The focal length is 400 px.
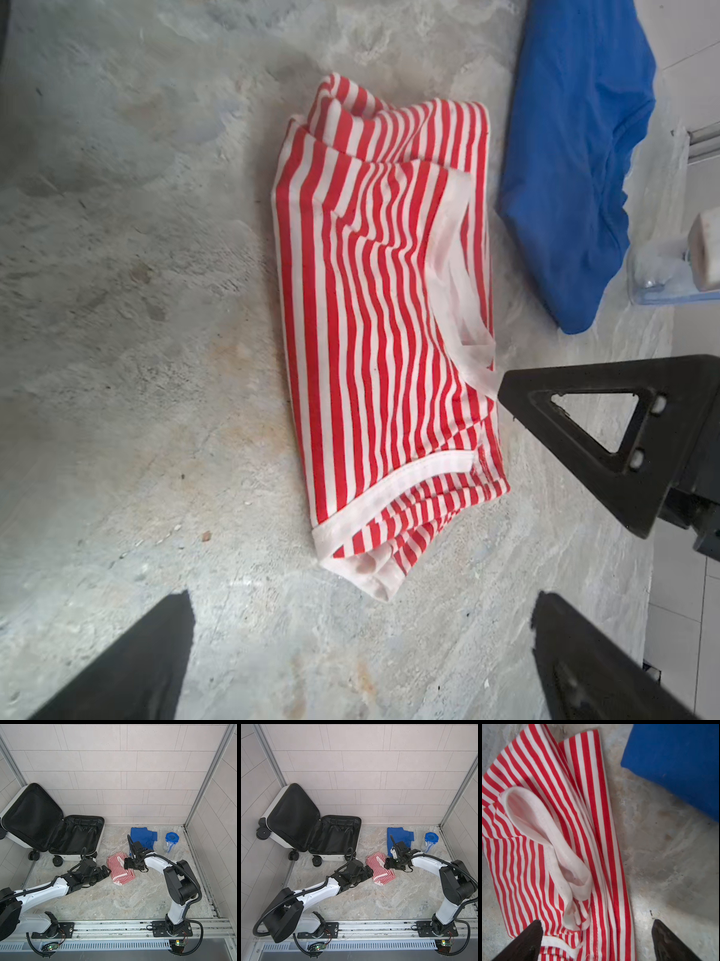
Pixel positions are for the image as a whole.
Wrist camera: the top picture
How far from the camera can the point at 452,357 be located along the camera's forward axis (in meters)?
0.24

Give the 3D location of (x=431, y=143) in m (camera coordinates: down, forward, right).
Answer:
(-0.099, 0.204, 0.035)

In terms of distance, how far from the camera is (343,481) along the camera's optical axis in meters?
0.18

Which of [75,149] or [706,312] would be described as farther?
[706,312]

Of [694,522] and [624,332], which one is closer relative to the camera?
[694,522]

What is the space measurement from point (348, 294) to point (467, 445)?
118mm

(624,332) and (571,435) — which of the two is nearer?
(571,435)

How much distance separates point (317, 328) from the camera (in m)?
0.18

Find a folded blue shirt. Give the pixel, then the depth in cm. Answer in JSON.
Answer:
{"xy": [575, 156], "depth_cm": 30.9}

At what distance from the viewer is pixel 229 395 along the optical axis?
0.16 metres

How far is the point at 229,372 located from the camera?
0.530 feet

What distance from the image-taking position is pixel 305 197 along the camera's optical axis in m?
0.17

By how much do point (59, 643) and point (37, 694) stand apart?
1.4cm

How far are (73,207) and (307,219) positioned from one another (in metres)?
0.08

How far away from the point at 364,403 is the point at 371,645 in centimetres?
12.4

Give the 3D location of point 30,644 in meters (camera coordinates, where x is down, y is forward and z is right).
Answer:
(0.082, 0.121, -0.101)

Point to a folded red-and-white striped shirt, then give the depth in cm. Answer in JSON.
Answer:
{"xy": [386, 324], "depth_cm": 19.9}

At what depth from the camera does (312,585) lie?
0.606ft

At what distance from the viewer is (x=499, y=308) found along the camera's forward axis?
285 mm
